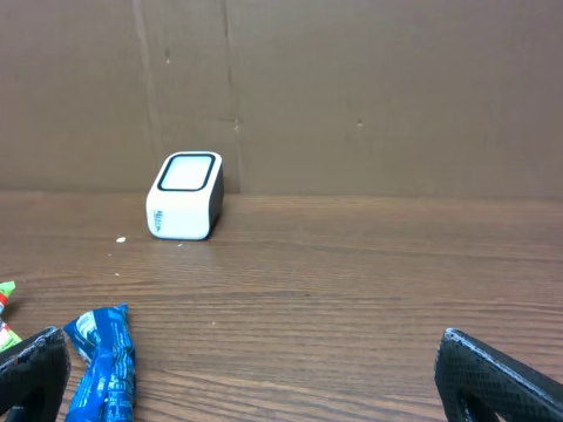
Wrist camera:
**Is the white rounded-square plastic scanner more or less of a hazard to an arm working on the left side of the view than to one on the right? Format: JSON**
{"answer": "more"}

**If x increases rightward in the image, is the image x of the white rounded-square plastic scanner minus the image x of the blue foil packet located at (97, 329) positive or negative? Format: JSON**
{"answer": "positive"}

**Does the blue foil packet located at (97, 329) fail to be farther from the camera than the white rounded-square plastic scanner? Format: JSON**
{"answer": "yes"}

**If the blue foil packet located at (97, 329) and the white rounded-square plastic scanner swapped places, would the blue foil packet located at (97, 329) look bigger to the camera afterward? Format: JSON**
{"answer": "no"}

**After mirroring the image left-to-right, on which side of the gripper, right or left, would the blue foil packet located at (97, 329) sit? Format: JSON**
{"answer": "right"}

